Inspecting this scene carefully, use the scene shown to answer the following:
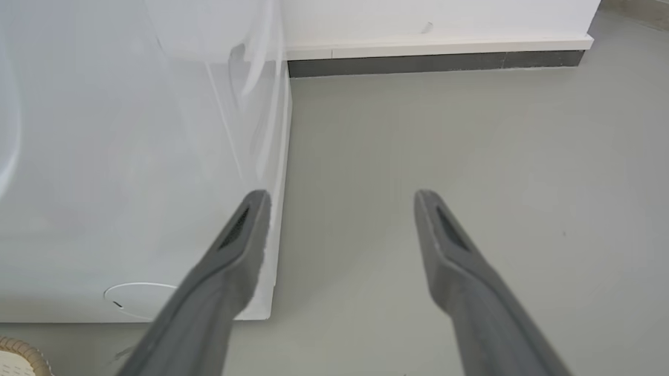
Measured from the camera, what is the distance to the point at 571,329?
1.526ft

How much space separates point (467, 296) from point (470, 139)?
681 mm

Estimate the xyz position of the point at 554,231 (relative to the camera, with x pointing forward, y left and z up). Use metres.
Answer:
(0.565, -0.341, -0.067)

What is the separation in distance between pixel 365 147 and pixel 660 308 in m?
0.504

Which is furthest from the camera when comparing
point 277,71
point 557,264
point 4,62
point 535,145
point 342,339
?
point 535,145

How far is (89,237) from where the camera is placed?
30.4 cm

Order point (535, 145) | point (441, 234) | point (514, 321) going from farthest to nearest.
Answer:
1. point (535, 145)
2. point (441, 234)
3. point (514, 321)

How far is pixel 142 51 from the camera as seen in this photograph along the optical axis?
0.598 ft

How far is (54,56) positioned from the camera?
18.1 cm

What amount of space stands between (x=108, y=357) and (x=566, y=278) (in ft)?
2.023

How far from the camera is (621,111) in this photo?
0.749m

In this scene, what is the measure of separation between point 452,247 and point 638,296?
57.5 cm

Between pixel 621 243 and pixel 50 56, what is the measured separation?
2.304 ft

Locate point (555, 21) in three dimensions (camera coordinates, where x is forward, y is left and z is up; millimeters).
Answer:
(776, -480, 363)

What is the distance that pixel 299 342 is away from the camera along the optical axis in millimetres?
468

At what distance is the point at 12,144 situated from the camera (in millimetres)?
225

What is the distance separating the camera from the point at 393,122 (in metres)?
0.750

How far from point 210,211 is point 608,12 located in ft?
4.268

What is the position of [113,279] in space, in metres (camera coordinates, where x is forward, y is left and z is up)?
(0.362, 0.219, -0.090)

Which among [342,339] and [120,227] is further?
[342,339]

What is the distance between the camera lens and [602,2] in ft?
3.528

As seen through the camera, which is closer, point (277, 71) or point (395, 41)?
point (277, 71)

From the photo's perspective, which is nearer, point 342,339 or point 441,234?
point 441,234
